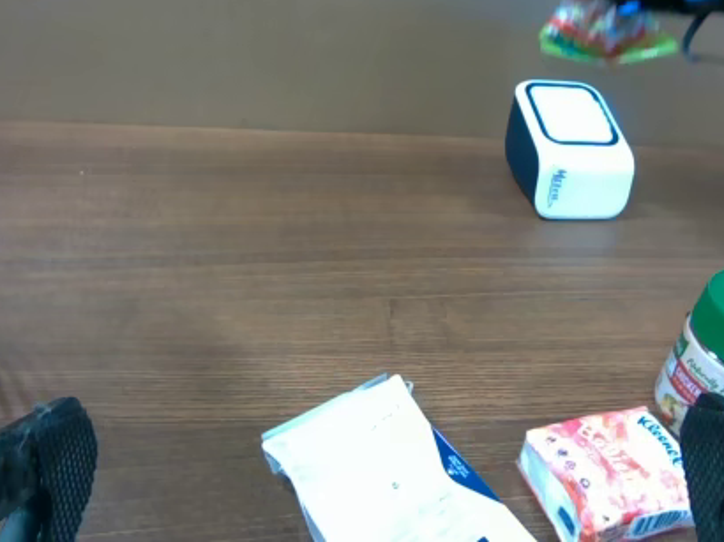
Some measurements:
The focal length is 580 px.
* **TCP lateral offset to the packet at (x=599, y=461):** Right 10 centimetres.
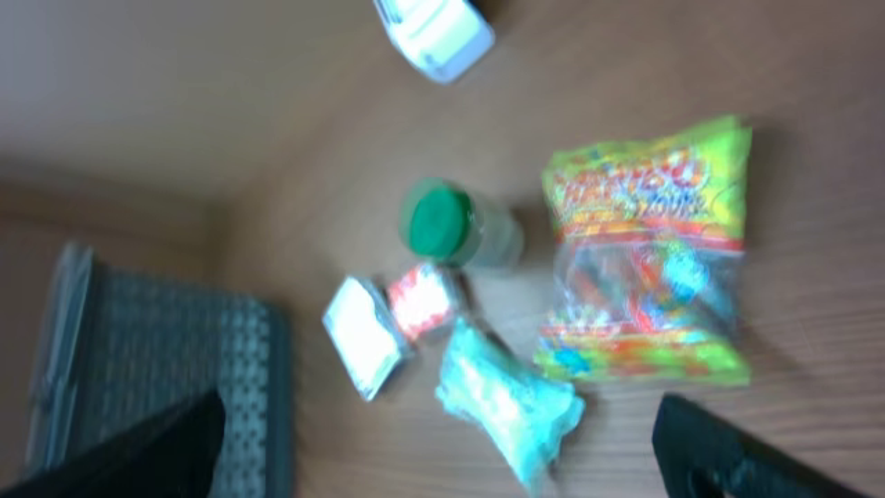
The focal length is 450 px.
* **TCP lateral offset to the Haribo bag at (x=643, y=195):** Right 13 centimetres.
